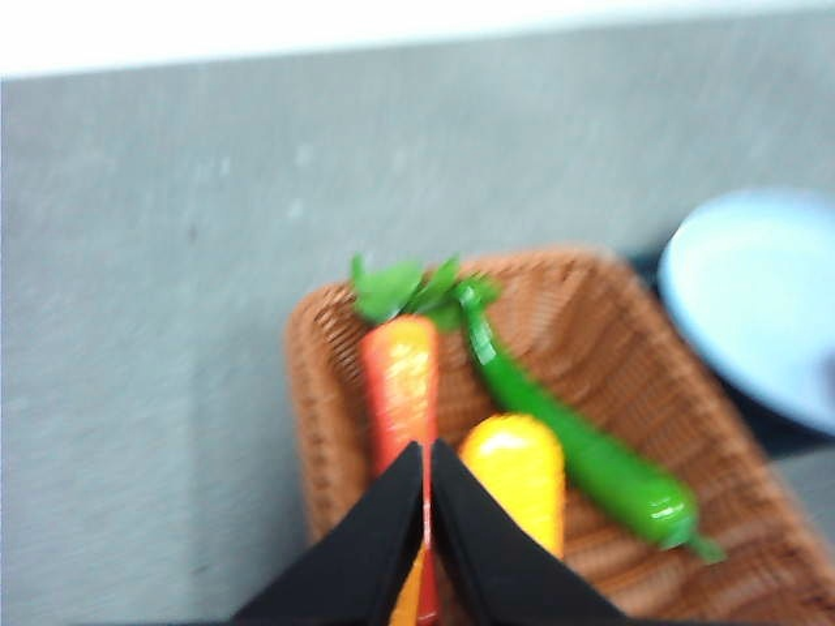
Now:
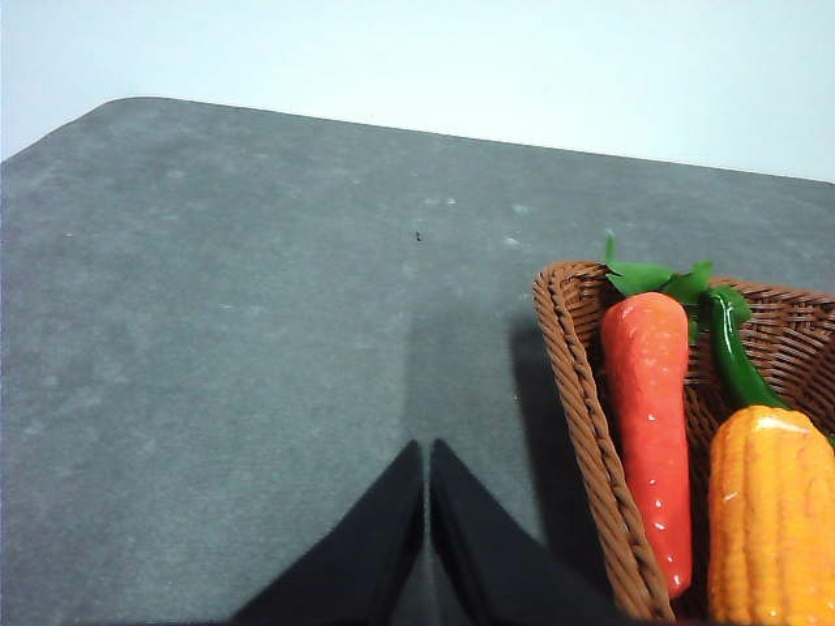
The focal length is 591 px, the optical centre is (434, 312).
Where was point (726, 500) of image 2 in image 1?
hidden
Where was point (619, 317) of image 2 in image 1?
[369, 352]
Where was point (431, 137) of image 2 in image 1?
[196, 68]
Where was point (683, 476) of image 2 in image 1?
hidden
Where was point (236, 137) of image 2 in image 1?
out of view
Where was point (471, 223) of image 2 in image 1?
[251, 197]
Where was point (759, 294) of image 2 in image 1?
[510, 269]
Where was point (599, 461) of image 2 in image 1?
hidden
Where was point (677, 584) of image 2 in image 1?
[432, 618]
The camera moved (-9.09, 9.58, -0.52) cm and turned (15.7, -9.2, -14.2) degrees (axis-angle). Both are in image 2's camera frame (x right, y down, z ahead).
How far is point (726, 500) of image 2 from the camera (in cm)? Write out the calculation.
In image 1: hidden, so can't triangulate
Depth ≈ 22.2 cm
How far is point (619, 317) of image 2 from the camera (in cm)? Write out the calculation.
In image 1: (369, 352)
Lens distortion: small
Without the rotation = (369, 352) rotated by (-15.7, 9.2, 14.2) degrees = (434, 513)
Shift in y = 513 − 317 = 196 px
Pixels from centre = 513 − 312 = 201 px
Depth = (focal length × move down − pixels from centre × move ahead) ÷ shift = (591 × 9.58 − 201 × (-0.52)) ÷ 196 = (5661.78 − (-104.52)) ÷ 196 = 5766.3 ÷ 196 = 29.4 cm
